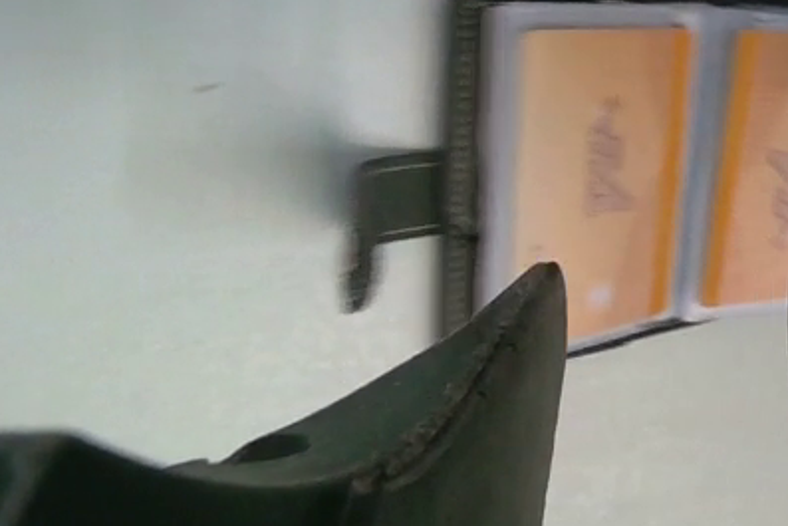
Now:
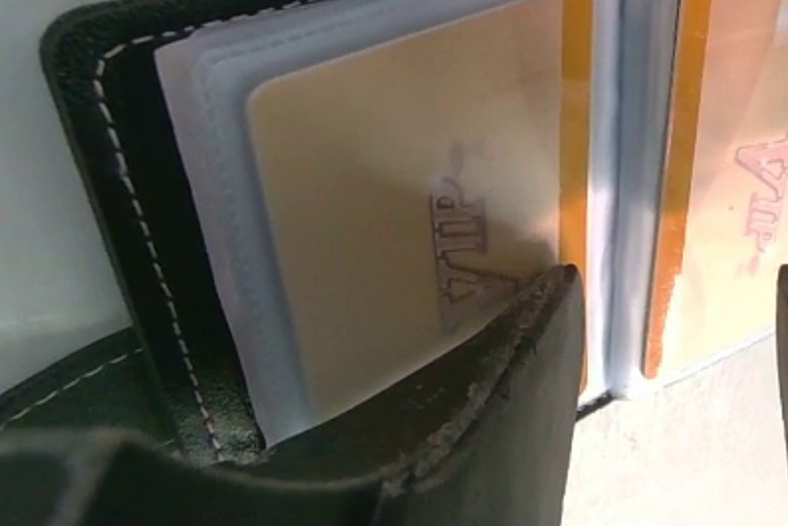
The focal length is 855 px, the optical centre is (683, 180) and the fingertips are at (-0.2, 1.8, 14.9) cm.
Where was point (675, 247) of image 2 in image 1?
[726, 209]
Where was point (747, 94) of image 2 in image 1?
[775, 114]
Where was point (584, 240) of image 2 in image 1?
[674, 185]
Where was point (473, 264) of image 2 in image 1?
[607, 178]
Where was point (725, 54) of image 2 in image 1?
[756, 85]
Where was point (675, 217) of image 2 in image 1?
[727, 188]
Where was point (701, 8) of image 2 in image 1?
[747, 53]
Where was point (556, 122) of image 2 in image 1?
[665, 104]
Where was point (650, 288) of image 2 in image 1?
[708, 237]
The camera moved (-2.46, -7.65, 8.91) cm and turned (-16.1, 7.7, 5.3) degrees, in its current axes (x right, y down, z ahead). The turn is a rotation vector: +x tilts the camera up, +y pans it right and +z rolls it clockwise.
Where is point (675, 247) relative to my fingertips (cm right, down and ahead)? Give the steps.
Same point in image 1: (726, 209)
Lens distortion: small
Corrected for the turn = (726, 209) rotated by (16.1, -7.7, -5.3) degrees = (601, -35)
Disparity in y = -35 - 247 = -282 px
Pixels from centre = -35 - 180 = -215 px
Depth = (focal length × move down - pixels from centre × move ahead) / disparity = (855 × (-7.65) - (-215) × 8.91) / (-282) = (-6540.75 - (-1915.65)) / (-282) = -4625.1 / (-282) = 16.4 cm
Right of the camera = (x - centre x) × depth / focal length = (675 - 683) × 16.4 / 855 = -0.2 cm
Down from the camera = (y - centre y) × depth / focal length = (247 - 180) × 16.4 / 855 = 1.3 cm
From the fingertips = (right, down, depth) - fingertips = (-0.2, 1.3, 16.4) - (-0.2, 1.8, 14.9) = (0.0, -0.5, 1.5) cm
Between the fingers? maybe
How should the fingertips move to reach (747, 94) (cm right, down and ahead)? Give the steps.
Same point in image 1: (775, 114)
Lens distortion: small
Corrected for the turn = (775, 114) rotated by (16.1, -7.7, -5.3) degrees = (643, -142)
Disparity in y = -142 - 94 = -236 px
Pixels from centre = -142 - 180 = -322 px
Depth = (focal length × move down - pixels from centre × move ahead) / disparity = (855 × (-7.65) - (-322) × 8.91) / (-236) = (-6540.75 - (-2869.02)) / (-236) = -3671.73 / (-236) = 15.6 cm
Right of the camera = (x - centre x) × depth / focal length = (747 - 683) × 15.6 / 855 = 1.2 cm
Down from the camera = (y - centre y) × depth / focal length = (94 - 180) × 15.6 / 855 = -1.6 cm
From the fingertips = (right, down, depth) - fingertips = (1.2, -1.6, 15.6) - (-0.2, 1.8, 14.9) = (1.4, -3.4, 0.7) cm
Between the fingers? no
